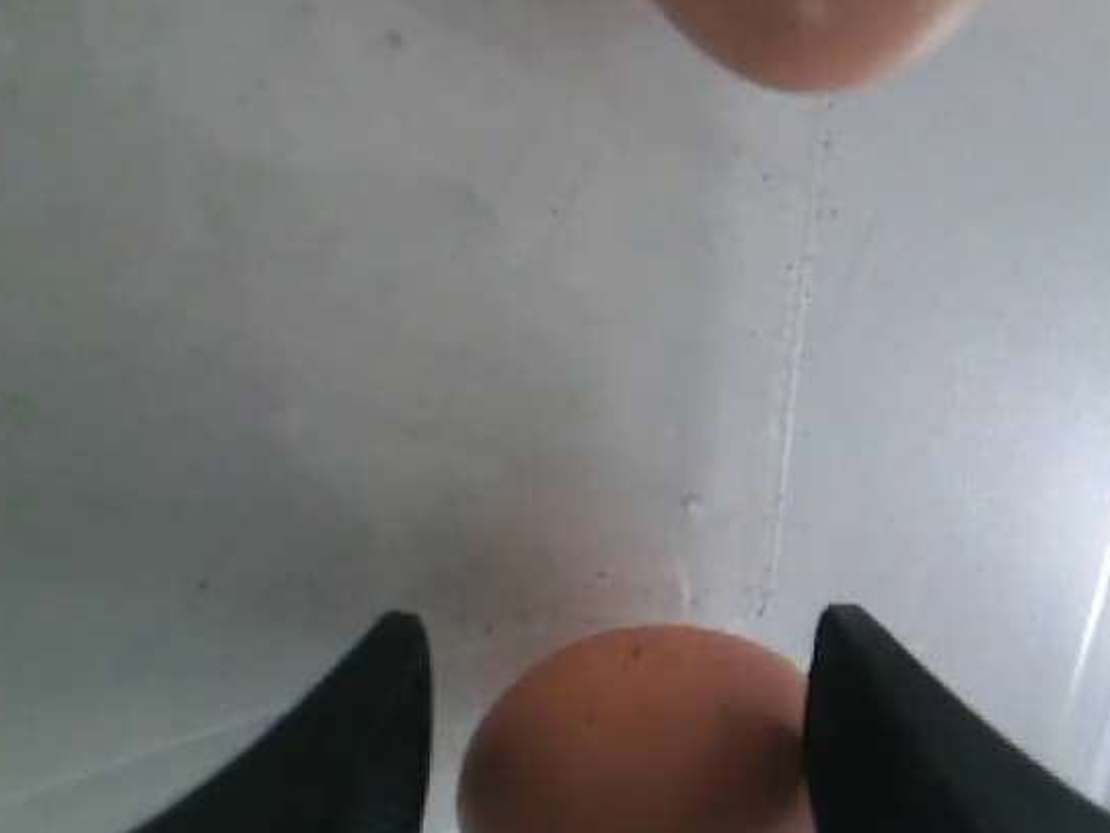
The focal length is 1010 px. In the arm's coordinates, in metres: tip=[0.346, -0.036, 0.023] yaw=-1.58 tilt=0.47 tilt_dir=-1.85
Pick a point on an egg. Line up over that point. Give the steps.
Egg: at (642, 807)
Going straight down, the gripper lands at: (623, 684)
Offset right in the picture ≈ -0.005 m
Offset up in the picture ≈ -0.003 m
Picture right, in the arm's axes = (cos(yaw), sin(yaw)) = (cos(-1.58), sin(-1.58)) = (-0.009, -1.000)
Picture up, in the arm's axes = (-sin(yaw), cos(yaw)) = (1.000, -0.009)
Move = offset right · picture right + offset up · picture up = -0.005 · (-0.009, -1.000) + (-0.003) · (1.000, -0.009) = (-0.003, 0.005) m
Target = tip + move = (0.346, -0.036) + (-0.003, 0.005) = (0.343, -0.031) m
Length of the move = √((-0.003)² + 0.005²) = 0.006 m
Lined up before moving (within 0.02 m)? 0.006 < 0.02, so yes
